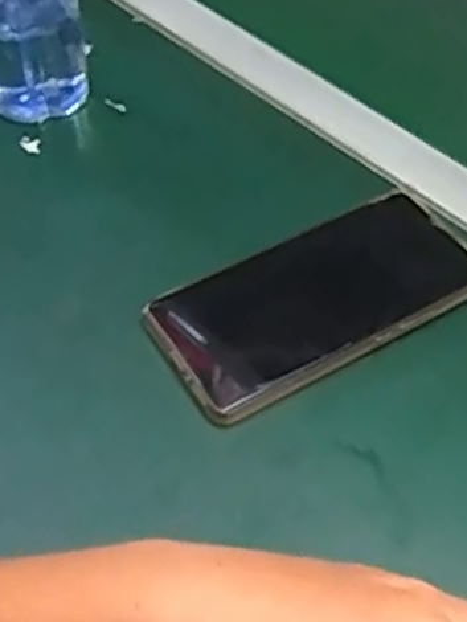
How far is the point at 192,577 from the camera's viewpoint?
269mm

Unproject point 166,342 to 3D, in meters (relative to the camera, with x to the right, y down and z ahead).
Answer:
(-0.033, 0.015, 0.412)

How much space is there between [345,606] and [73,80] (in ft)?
1.229

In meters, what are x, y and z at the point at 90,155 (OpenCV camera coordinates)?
(-0.087, -0.095, 0.519)

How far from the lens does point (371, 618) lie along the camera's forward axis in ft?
0.882

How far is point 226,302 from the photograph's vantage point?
42.9cm

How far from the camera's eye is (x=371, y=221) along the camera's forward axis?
45.9 cm

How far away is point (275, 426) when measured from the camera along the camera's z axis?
1.288 ft

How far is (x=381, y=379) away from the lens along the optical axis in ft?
1.339

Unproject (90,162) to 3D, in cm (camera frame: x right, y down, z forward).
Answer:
(-8.7, -9.0, 51.6)

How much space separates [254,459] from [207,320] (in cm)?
7.6

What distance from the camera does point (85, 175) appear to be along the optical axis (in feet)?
1.661

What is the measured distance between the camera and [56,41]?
1.662 ft

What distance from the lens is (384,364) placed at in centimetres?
41.2

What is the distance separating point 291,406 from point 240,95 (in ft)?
0.666
